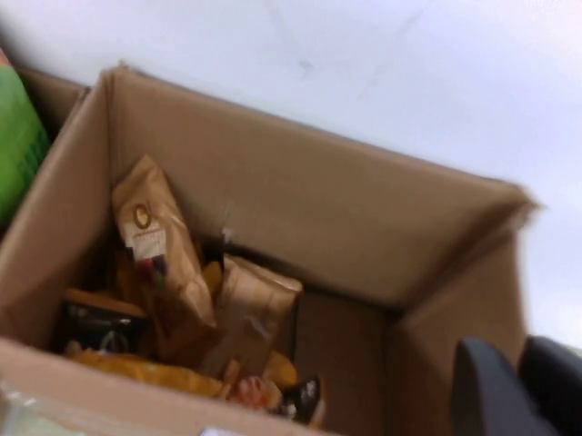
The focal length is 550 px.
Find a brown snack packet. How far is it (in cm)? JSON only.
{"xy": [155, 233], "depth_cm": 41.7}
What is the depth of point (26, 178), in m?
0.35
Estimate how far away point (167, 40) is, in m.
0.32
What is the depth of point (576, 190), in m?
0.36
